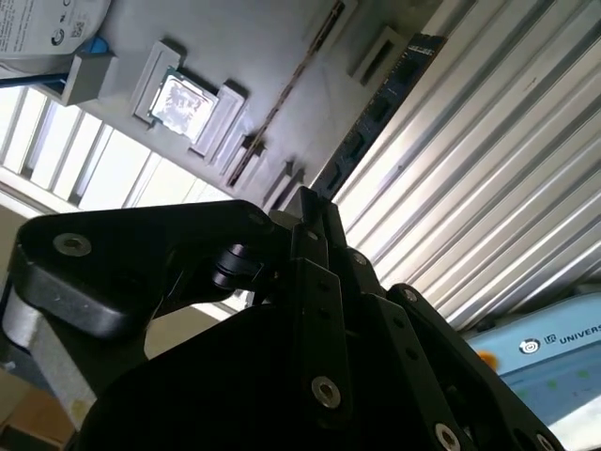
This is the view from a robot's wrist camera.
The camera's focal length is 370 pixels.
So how far away from us is the dark blue strip at <377, 108> in this picture in centimeters? Answer: 15.4 centimeters.
So how far away from us is the spot at <469, 287> in this picture in centimeters? Answer: 33.3 centimeters.
So how far away from us is the spot at <371, 38> in this picture in centimeters? Answer: 23.7 centimeters.
So how far away from us is the spot at <441, 76> in this picture in centimeters? Answer: 25.3 centimeters.
So how far away from us is the spot at <76, 86> in this picture in centimeters? Answer: 22.3 centimeters.
So how far away from us is the spot at <139, 150> in this picture in centimeters? Answer: 28.2 centimeters.
Tell me how far it is between the dark blue strip at <377, 108> and the spot at <469, 287>. I need it in centimeters. Answer: 24.0 centimeters.
